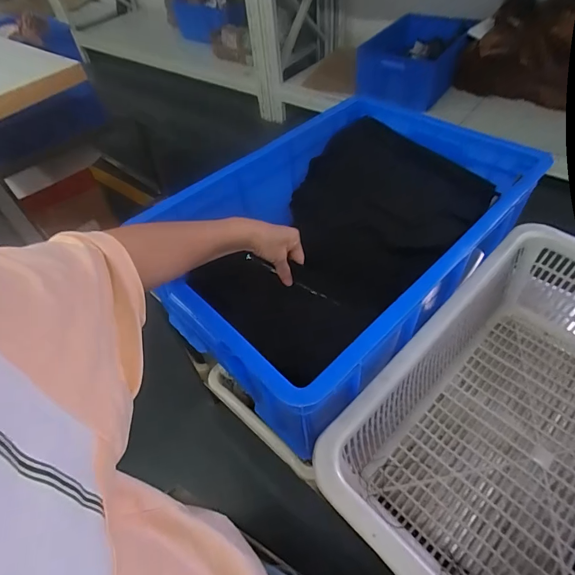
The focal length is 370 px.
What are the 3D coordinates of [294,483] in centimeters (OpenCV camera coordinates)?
(1.7, 47.8, 91.5)

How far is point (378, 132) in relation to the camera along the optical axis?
0.670 meters

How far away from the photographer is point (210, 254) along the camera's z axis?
43.4 cm

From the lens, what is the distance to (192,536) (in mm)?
307

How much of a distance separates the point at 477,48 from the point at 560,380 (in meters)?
1.768

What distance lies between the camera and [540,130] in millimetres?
1530

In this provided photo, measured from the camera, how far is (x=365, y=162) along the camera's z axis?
677mm

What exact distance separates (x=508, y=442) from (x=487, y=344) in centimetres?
14.3

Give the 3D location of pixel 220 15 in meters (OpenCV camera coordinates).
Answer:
(-0.389, -1.577, 2.175)

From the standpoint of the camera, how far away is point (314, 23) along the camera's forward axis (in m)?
2.338

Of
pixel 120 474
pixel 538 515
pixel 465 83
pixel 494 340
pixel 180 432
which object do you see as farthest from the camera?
pixel 465 83

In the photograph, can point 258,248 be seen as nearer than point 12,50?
Yes

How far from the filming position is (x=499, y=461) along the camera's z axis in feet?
1.521

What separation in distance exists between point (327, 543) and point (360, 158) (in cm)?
82.6

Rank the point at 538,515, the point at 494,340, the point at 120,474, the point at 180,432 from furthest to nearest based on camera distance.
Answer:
the point at 180,432 > the point at 494,340 > the point at 538,515 > the point at 120,474

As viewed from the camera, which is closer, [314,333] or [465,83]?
[314,333]

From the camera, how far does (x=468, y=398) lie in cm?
51.5

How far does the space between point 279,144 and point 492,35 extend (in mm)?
1654

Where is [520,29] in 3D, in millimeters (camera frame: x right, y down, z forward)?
(974, -1082, 1571)

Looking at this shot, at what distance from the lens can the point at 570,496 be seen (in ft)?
1.428

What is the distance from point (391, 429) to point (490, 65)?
1854 mm

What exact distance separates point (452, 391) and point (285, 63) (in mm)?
2472

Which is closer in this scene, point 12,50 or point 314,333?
point 314,333
